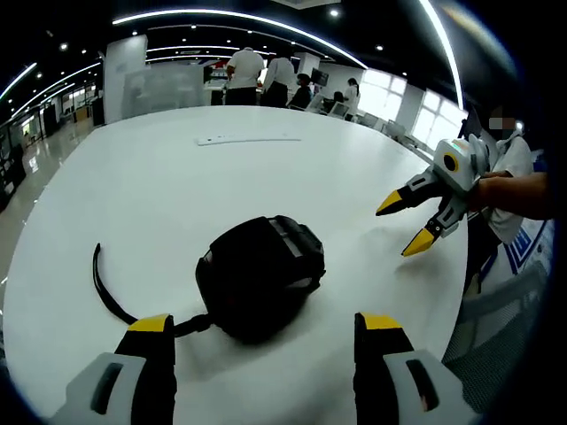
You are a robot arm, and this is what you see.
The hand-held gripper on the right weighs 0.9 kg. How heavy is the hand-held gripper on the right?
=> 0.9 kg
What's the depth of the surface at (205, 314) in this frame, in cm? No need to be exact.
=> roughly 14 centimetres
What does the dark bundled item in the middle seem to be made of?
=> It seems to be made of black fabric.
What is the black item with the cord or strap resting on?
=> The white table.
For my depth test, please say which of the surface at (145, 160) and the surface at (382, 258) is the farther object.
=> the surface at (145, 160)
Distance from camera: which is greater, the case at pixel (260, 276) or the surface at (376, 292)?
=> the surface at (376, 292)
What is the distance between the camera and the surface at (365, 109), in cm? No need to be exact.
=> roughly 461 centimetres
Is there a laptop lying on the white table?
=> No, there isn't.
